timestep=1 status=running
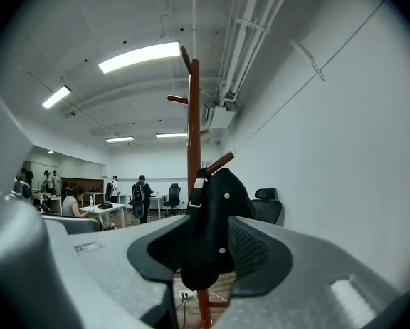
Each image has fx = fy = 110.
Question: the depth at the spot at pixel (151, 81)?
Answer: 6.8 feet

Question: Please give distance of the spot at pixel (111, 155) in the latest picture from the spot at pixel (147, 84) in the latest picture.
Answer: 15.1 feet

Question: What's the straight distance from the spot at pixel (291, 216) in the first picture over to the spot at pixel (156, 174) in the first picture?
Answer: 16.9 feet

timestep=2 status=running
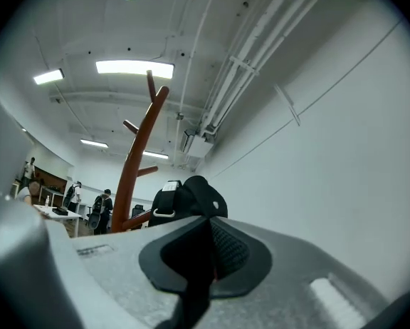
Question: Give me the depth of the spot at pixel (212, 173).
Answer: 10.2 feet

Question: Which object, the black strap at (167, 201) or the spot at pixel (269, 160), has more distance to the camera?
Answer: the spot at pixel (269, 160)

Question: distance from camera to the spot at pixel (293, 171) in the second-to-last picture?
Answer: 3.6 feet

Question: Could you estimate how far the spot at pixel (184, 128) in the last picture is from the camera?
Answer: 10.2 feet

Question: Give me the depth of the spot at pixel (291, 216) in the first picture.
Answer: 3.5 feet

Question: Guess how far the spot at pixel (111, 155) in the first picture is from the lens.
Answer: 15.4 feet

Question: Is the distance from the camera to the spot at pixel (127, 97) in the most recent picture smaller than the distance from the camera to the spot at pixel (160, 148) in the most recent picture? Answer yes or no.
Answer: yes

